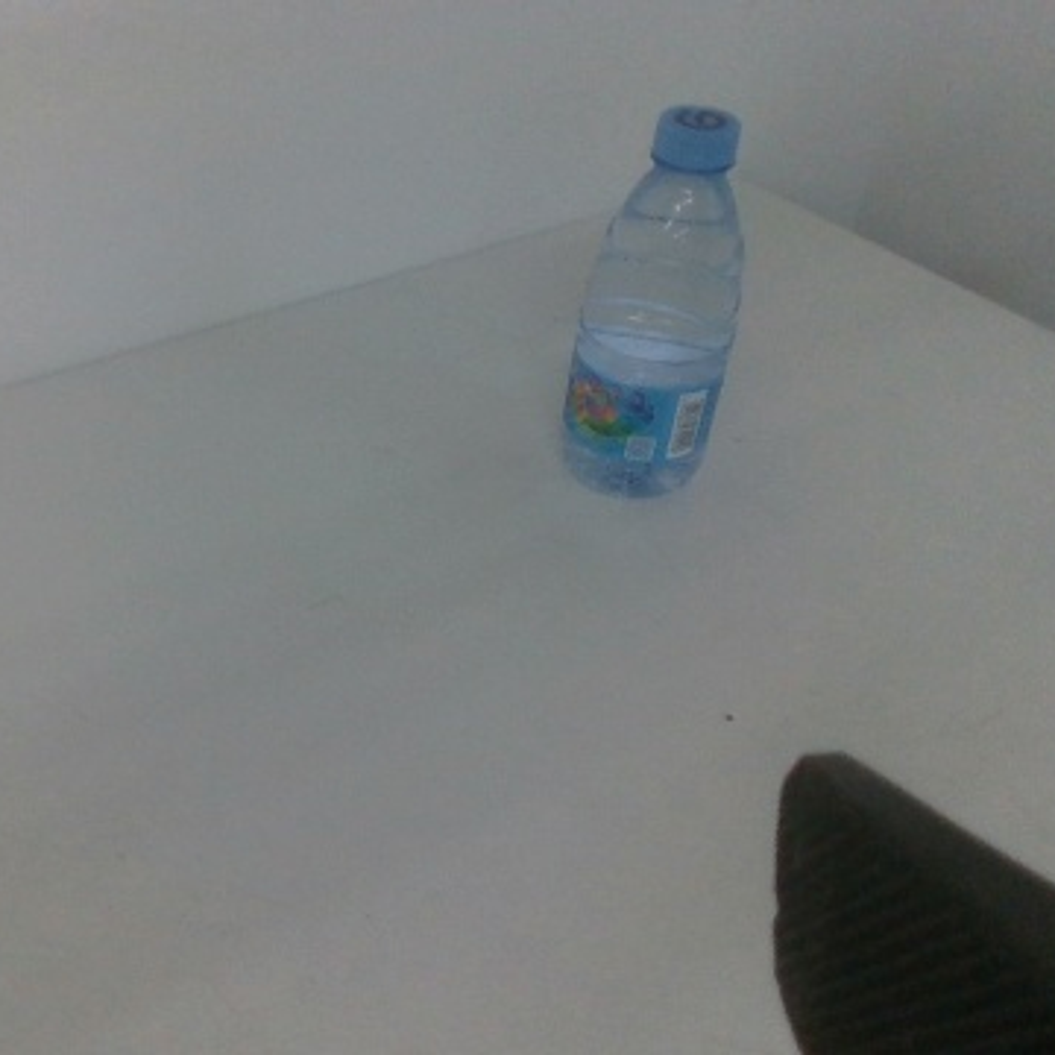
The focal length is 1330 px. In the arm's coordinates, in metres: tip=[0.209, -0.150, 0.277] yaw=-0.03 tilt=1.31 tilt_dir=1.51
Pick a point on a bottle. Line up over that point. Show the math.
Bottle: at (652, 350)
Where the gripper would land: below the picture
Gap right in the picture ≈ 0.135 m
Gap up in the picture ≈ 0.398 m
Picture right, in the arm's axes = (cos(yaw), sin(yaw)) = (cos(-0.03), sin(-0.03)) = (1.000, -0.030)
Picture up, in the arm's axes = (-sin(yaw), cos(yaw)) = (0.030, 1.000)
Move = gap right * picture right + gap up * picture up = 0.135 * (1.000, -0.030) + 0.398 * (0.030, 1.000) = (0.147, 0.394) m
New position = tip + move = (0.209, -0.150) + (0.147, 0.394) = (0.356, 0.244) m
Length of the move = sqrt(0.147^2 + 0.394^2) = 0.421 m
Lined up before moving (within 0.02 m)? 0.421 >= 0.02, so no
